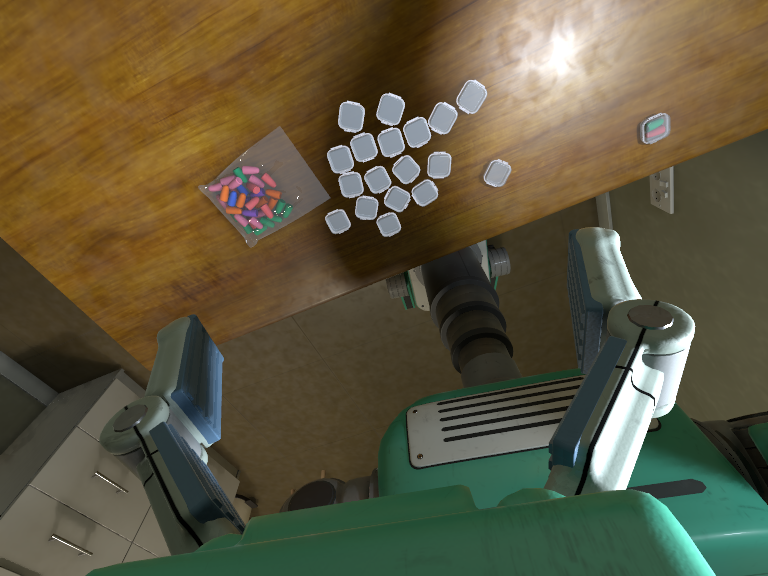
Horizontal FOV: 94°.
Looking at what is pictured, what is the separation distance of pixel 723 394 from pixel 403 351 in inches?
45.01

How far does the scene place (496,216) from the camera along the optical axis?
0.603m

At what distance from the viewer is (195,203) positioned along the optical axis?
0.579m

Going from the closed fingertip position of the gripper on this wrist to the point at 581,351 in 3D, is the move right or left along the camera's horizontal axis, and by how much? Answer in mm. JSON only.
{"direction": "right", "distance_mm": 51}

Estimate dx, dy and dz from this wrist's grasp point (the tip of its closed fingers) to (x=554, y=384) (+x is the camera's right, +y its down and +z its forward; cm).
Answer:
(23.8, 12.9, 37.1)

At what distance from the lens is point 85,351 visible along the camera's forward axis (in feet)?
5.599

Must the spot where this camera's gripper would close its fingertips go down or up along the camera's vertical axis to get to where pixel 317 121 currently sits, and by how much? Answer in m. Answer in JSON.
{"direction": "up", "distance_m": 0.245}

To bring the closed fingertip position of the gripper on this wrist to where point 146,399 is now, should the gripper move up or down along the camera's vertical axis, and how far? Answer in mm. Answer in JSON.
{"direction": "down", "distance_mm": 24}

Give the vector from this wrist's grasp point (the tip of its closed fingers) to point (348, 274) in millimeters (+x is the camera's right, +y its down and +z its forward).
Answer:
(-63, -29, 529)

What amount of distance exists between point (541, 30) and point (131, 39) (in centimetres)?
53.1

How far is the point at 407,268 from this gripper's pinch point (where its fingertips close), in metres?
0.528

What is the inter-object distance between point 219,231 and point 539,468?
1.898 feet

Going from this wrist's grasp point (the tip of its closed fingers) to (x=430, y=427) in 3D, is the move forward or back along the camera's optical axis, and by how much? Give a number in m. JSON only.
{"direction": "forward", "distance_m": 0.355}

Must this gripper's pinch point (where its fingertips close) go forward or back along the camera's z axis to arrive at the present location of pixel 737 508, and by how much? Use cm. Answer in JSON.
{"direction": "forward", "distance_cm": 21.1}

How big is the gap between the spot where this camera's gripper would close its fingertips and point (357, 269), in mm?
527

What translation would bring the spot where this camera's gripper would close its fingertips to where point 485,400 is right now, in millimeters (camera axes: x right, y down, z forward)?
(143, 153, 374)

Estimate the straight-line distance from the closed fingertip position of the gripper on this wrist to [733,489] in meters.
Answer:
0.455

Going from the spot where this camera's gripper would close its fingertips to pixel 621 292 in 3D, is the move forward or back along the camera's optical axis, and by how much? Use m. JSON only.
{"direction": "back", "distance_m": 0.042}

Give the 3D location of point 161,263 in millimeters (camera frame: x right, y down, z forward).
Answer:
(-393, -43, 635)

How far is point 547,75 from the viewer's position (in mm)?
496
